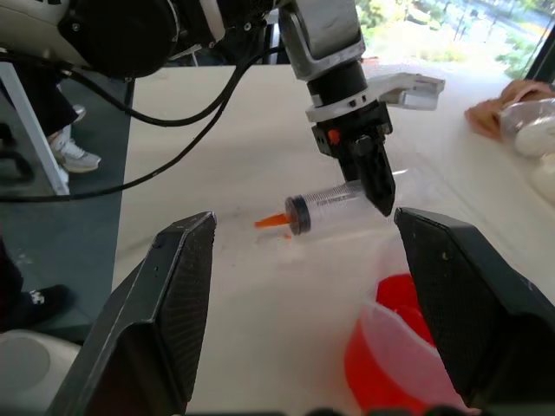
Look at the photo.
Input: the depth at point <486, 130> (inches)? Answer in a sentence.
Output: The z-distance from the camera to point <486, 130> is 21.0 in.
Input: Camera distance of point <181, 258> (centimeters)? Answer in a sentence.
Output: Seen from the camera, point <181, 258> lies at a depth of 7.1 cm.
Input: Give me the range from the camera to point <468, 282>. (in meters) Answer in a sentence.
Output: In camera coordinates, point <468, 282> has a depth of 0.067 m.
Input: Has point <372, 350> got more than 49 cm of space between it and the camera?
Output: No
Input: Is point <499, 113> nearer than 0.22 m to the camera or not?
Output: No
